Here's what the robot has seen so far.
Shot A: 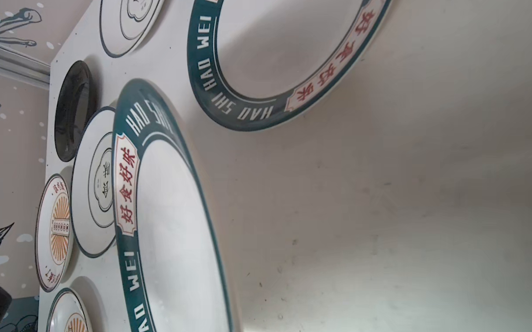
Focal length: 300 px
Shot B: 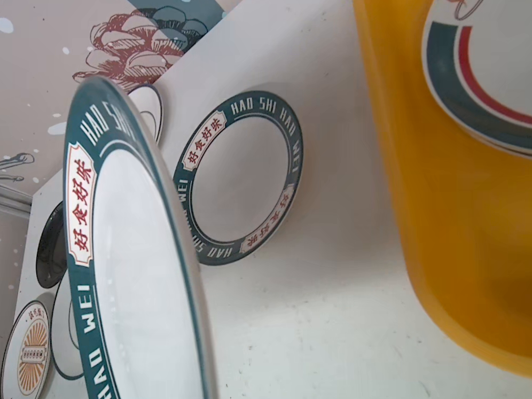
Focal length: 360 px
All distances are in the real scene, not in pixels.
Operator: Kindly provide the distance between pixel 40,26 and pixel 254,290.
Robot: 46.6 cm.
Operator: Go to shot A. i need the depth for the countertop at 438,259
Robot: 14.6 cm.
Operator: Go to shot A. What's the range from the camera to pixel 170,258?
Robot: 16.6 cm.
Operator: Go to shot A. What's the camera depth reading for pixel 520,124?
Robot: 13.9 cm.
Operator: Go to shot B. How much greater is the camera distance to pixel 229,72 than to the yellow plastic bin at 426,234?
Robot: 24.3 cm.
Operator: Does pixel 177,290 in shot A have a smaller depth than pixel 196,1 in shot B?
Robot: Yep.
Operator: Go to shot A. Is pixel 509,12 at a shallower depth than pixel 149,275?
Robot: Yep.
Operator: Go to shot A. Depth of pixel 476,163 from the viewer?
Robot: 14.5 cm.
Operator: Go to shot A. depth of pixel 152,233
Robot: 18.2 cm.
